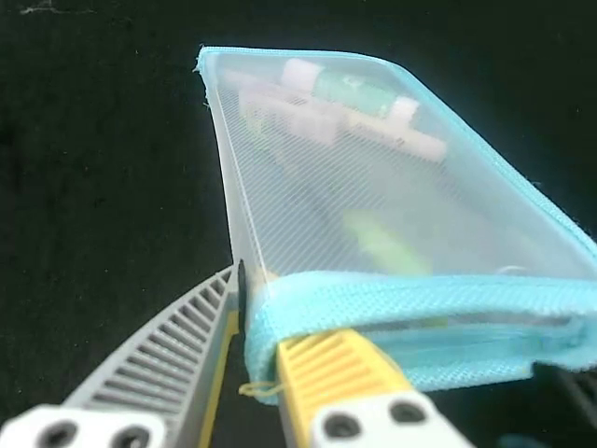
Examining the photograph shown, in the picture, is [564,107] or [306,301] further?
[564,107]

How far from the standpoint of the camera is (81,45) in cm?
27.0

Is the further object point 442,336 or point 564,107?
point 564,107

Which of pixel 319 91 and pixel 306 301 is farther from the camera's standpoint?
pixel 319 91

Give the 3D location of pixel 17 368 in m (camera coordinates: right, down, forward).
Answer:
(-0.144, 0.079, 0.225)

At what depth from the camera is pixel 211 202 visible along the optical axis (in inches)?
10.00

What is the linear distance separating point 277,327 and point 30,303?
0.618 feet

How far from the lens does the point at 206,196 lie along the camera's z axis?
254 mm

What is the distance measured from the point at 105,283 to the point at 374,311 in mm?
177

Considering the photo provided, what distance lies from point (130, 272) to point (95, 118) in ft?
0.317

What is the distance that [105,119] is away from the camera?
10.19 inches

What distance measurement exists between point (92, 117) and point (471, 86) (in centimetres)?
24.8

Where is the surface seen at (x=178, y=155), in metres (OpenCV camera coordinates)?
(-0.067, -0.038, 0.259)

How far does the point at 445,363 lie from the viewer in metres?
0.136

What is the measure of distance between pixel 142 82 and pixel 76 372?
17.4 cm

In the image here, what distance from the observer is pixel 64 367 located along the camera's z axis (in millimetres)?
227

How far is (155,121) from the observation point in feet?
0.858

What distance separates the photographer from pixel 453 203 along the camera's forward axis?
0.211 m

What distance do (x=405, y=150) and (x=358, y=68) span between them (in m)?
0.068

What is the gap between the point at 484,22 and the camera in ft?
0.993

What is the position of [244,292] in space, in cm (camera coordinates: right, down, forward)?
(-1.4, 2.3, 13.2)
